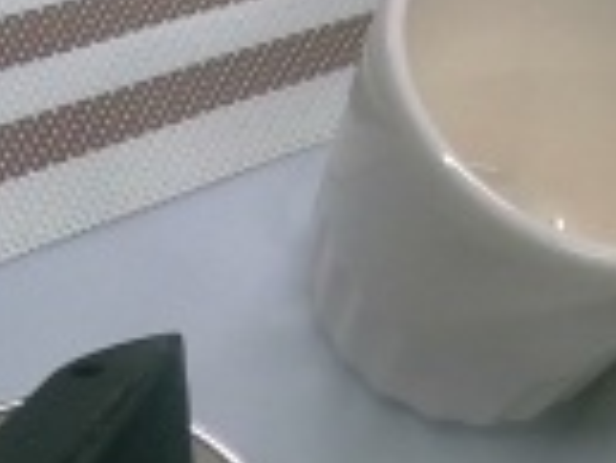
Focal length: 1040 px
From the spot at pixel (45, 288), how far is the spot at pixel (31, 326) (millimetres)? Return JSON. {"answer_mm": 7}
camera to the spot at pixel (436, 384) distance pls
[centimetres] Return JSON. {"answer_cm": 17.0}
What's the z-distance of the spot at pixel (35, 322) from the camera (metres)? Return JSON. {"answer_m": 0.182}
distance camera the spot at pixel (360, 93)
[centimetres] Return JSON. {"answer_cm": 14.8}
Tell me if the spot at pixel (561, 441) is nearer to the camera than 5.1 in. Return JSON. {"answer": false}
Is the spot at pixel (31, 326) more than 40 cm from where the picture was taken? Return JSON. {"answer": false}
